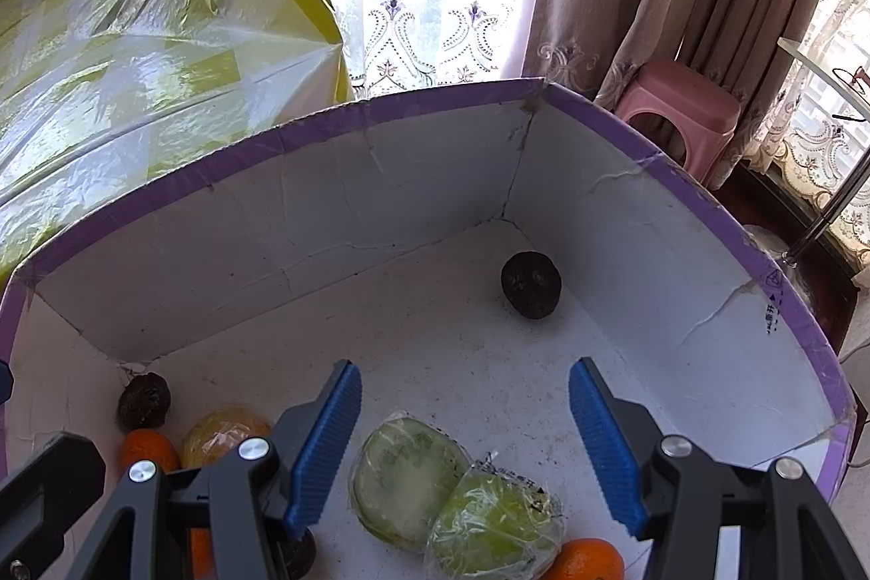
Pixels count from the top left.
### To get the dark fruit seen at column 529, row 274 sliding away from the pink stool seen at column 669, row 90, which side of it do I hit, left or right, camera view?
right

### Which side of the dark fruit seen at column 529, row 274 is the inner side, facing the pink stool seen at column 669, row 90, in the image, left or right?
right

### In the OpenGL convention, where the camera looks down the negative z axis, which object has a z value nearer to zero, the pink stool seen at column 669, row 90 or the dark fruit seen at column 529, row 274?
the dark fruit

